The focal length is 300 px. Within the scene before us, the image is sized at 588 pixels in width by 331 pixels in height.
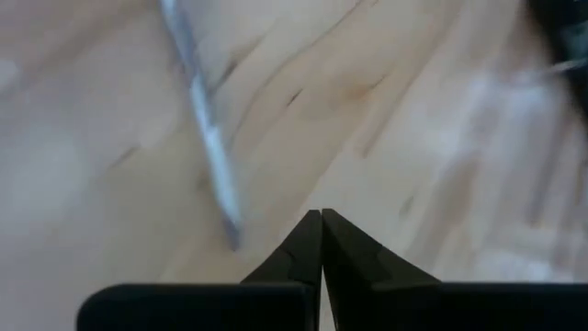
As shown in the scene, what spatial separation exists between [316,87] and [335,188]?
6.4 centimetres

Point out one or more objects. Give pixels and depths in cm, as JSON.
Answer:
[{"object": "blurred toothbrush", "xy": [207, 138], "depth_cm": 14.7}]

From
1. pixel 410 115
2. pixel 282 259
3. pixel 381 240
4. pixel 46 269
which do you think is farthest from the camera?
pixel 410 115

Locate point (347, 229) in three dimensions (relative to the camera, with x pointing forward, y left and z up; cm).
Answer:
(8.6, -1.5, -1.8)

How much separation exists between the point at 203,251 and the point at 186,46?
0.328ft

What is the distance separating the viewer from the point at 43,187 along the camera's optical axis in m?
0.114

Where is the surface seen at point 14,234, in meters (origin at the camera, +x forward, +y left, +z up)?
(0.110, 0.105, -0.025)

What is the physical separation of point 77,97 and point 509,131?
36.0 cm

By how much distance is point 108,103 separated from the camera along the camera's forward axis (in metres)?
0.127

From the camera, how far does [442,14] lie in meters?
0.252

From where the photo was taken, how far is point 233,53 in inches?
6.15

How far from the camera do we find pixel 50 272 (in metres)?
0.115

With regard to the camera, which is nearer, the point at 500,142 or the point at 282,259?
the point at 282,259

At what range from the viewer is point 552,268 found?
0.343m

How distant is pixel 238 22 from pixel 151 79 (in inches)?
2.21

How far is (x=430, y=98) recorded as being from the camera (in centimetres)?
23.9

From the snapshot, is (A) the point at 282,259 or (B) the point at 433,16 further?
(B) the point at 433,16

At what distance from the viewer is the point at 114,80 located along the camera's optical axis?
0.420ft
